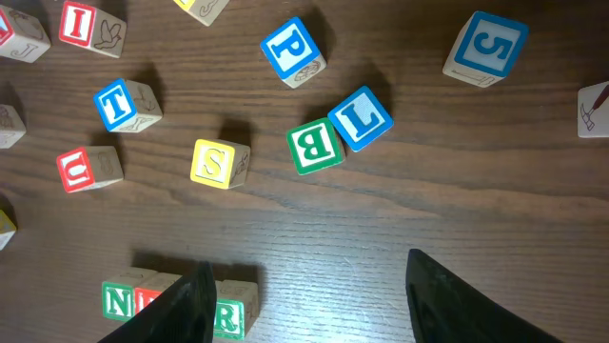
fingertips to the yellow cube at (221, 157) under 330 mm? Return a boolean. true
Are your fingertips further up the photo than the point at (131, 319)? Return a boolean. true
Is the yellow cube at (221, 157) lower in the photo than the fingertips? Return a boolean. false
